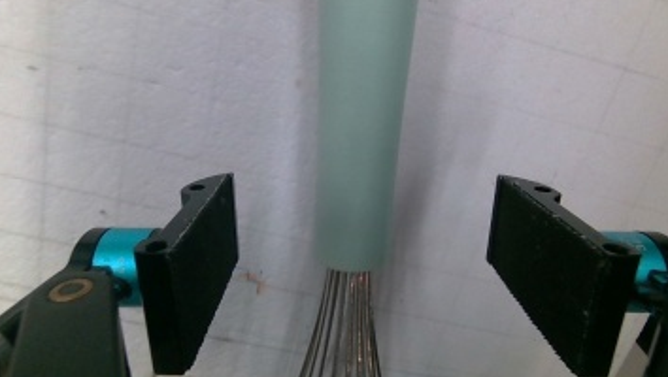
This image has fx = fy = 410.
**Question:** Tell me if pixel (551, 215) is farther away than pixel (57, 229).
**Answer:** no

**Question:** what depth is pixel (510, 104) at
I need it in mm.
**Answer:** It's about 126 millimeters away.

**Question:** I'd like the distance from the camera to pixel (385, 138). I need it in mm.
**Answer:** Approximately 93 millimeters.

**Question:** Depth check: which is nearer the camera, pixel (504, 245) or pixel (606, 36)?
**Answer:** Pixel (504, 245) is the nearer one.

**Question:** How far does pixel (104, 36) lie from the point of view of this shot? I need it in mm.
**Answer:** It's roughly 113 millimeters from the lens.

